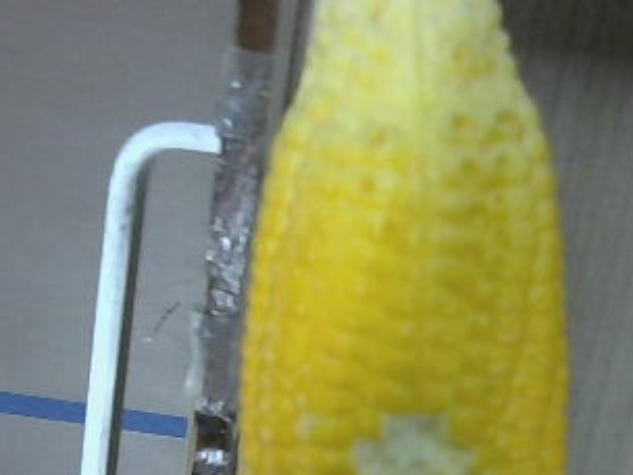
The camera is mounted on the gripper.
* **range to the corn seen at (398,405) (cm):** 11.8
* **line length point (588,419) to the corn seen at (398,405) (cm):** 16.0
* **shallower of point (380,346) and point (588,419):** point (380,346)
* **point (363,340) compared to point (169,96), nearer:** point (363,340)
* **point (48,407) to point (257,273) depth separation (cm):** 29.4
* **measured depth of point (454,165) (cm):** 11.8
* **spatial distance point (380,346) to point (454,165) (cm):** 2.4
